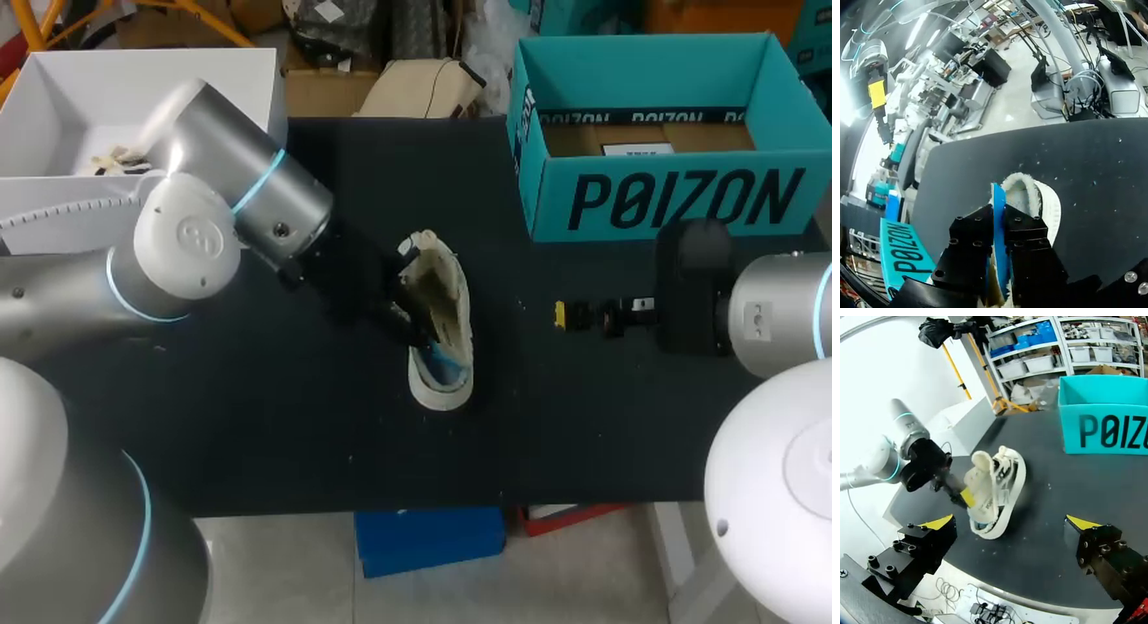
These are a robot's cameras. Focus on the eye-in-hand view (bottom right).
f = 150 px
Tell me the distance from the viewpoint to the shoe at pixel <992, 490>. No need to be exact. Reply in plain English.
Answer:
The shoe at pixel <992, 490> has a depth from the camera of 0.30 meters.
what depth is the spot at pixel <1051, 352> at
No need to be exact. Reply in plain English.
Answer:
From the viewpoint of this photo, the spot at pixel <1051, 352> is 1.51 meters away.
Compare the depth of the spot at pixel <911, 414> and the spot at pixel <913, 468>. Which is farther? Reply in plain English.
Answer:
Between the spot at pixel <911, 414> and the spot at pixel <913, 468>, the object deeper in the scene is the spot at pixel <911, 414>.
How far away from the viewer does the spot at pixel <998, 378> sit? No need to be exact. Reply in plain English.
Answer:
The depth at the spot at pixel <998, 378> is 2.15 meters.
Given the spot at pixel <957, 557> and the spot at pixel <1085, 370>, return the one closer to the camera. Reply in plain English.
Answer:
For the spot at pixel <957, 557> versus the spot at pixel <1085, 370>, closer to the camera is the spot at pixel <957, 557>.
